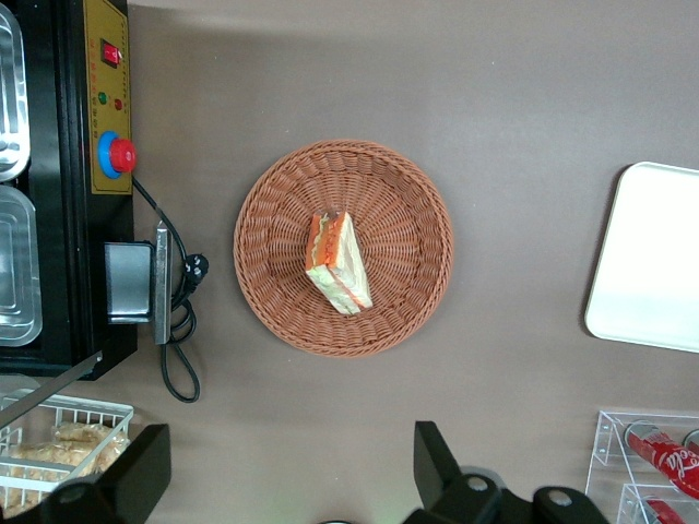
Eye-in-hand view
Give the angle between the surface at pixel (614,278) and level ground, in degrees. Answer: 1 deg.
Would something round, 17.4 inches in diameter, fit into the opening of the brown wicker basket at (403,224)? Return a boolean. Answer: False
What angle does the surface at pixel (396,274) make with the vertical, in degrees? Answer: 86 deg.
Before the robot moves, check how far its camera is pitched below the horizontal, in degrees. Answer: 83 deg.
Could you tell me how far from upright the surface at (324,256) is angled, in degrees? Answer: 29 deg.
